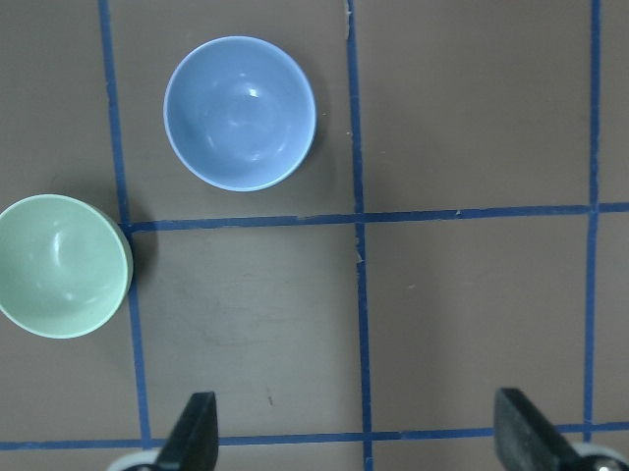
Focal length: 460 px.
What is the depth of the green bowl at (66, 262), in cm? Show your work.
Physical span ≈ 13.3 cm
Opposite edges: (66, 196), (66, 338)
Span in pixels = 338 - 196 = 142 px
Depth = focal length * physical span / span in pixels = 460 * 13.3 / 142 = 43.1 cm
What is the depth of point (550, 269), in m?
0.475
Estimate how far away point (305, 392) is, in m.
0.490
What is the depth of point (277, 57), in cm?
40.3
